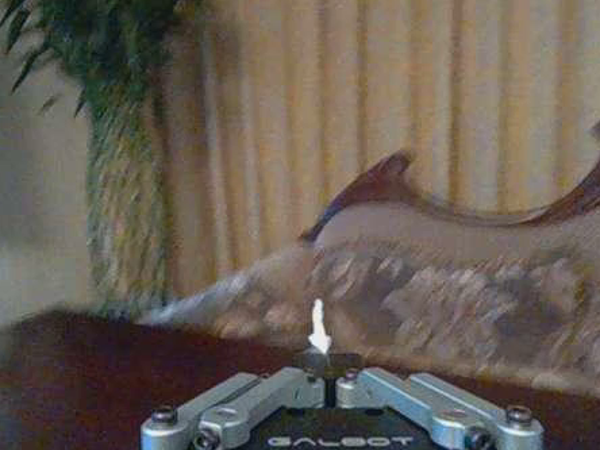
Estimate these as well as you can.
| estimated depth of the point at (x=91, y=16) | 1.8 metres |
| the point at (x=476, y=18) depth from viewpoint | 1.9 metres |
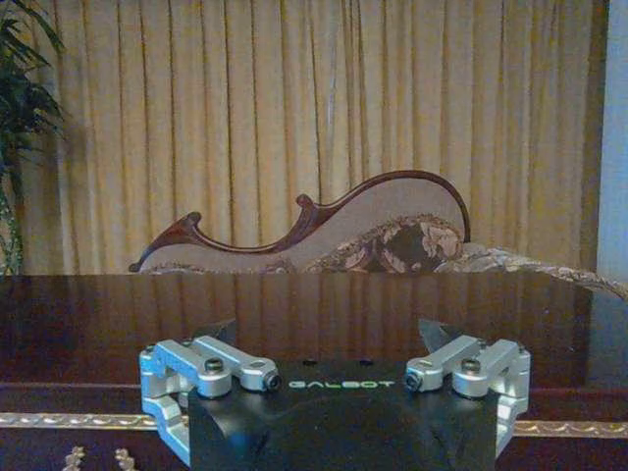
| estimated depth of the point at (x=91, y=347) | 0.4 metres |
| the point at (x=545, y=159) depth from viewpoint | 2.4 metres |
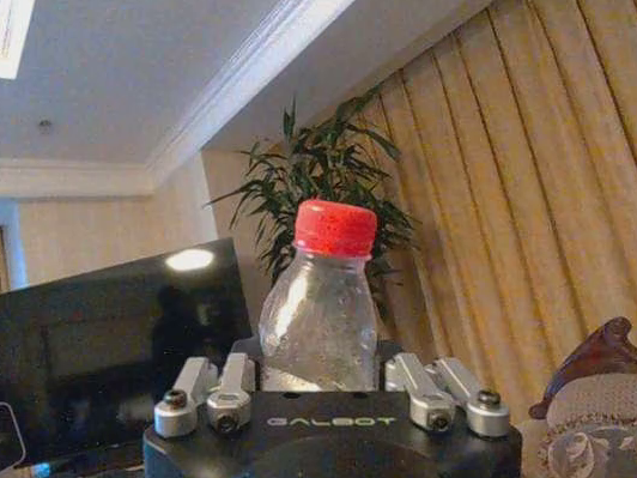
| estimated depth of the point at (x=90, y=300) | 2.5 metres |
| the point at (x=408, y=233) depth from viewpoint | 2.7 metres |
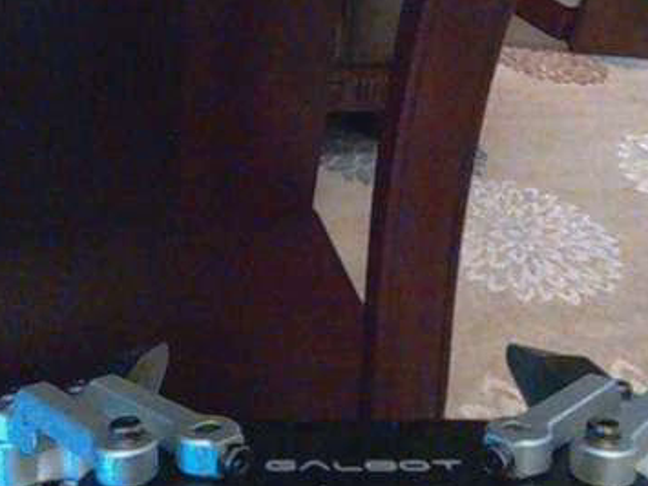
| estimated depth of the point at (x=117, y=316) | 0.7 metres |
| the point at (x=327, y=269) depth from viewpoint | 0.9 metres |
